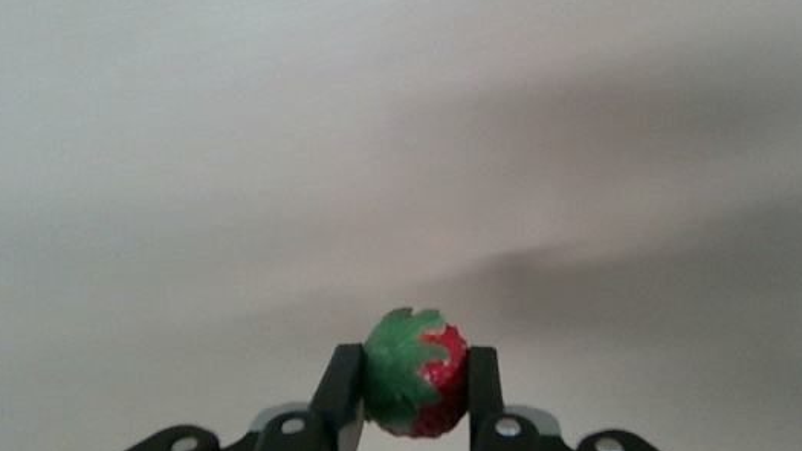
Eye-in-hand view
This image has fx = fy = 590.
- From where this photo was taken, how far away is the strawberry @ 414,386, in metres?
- 0.140 metres
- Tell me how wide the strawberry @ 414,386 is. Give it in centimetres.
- 2.4 centimetres
